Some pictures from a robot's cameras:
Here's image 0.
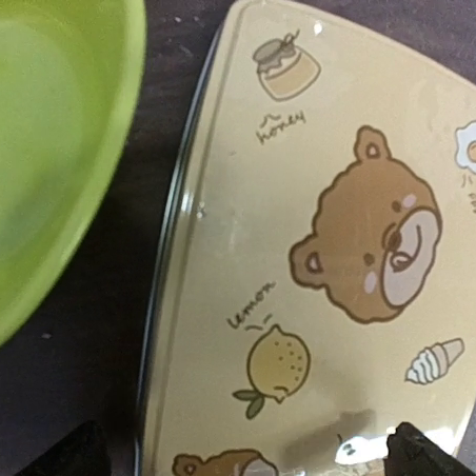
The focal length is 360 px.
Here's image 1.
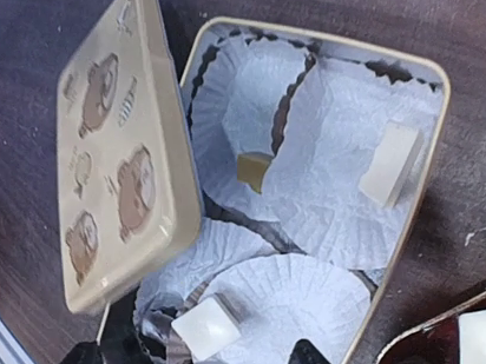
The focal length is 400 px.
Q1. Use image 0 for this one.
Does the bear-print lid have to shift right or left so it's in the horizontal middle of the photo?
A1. Left

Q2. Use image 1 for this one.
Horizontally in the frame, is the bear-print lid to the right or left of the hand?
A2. Left

